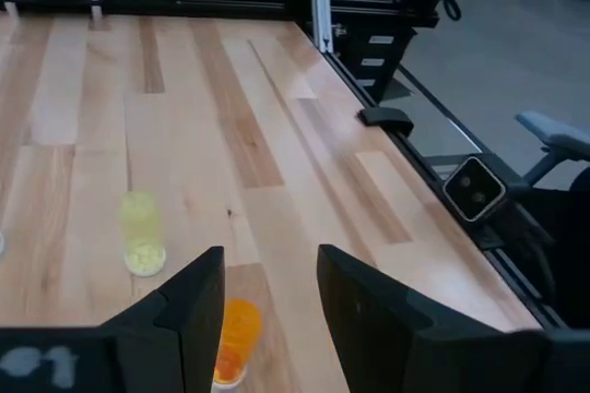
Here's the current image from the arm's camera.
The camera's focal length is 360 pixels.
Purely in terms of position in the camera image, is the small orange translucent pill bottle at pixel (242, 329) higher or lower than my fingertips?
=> lower
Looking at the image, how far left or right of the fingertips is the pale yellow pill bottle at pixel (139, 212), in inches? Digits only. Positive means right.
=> -2.7
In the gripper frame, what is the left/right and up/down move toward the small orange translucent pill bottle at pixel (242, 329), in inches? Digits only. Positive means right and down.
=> -0.4, 2.1
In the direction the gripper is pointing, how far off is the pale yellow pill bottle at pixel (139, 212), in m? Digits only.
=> 0.087
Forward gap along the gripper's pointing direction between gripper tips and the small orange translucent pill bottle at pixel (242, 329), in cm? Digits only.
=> 3.2
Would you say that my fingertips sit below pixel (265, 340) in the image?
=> no
